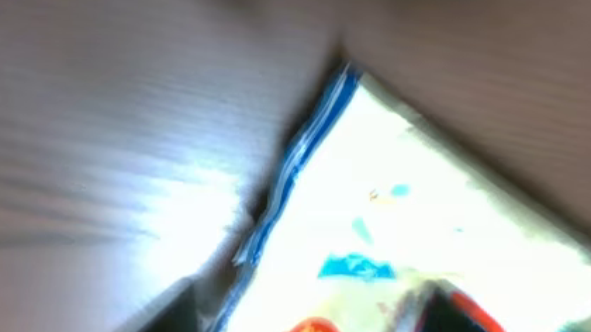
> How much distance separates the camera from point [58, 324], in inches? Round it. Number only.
8
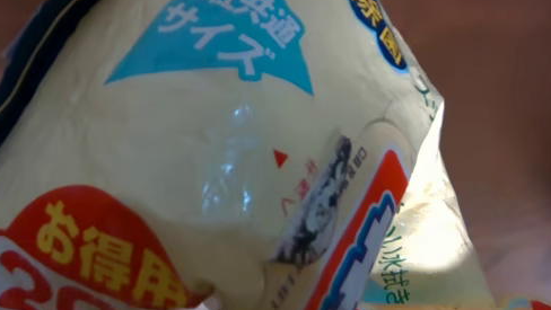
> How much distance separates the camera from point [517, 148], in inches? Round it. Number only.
12
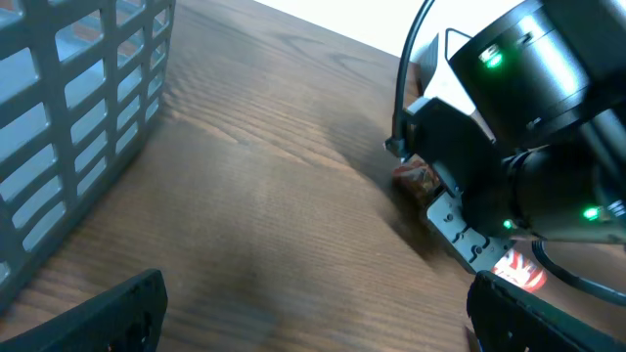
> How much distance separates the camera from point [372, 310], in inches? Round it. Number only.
10
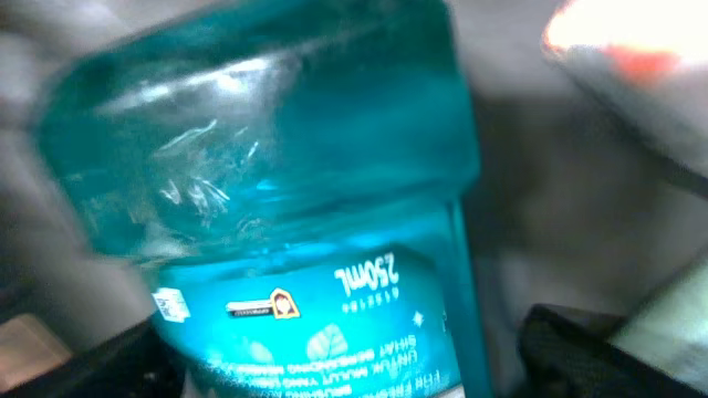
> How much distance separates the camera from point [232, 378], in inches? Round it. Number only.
3
